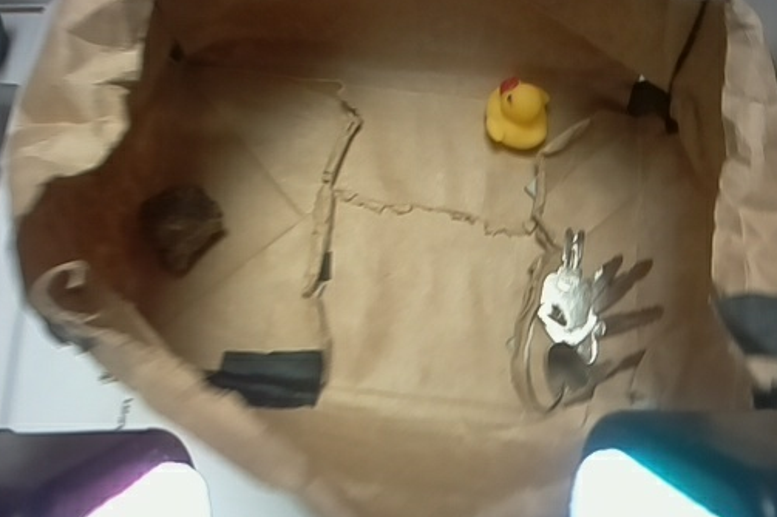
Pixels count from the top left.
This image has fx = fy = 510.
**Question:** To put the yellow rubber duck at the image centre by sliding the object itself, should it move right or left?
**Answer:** left

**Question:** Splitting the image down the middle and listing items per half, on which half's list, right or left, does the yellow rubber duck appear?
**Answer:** right

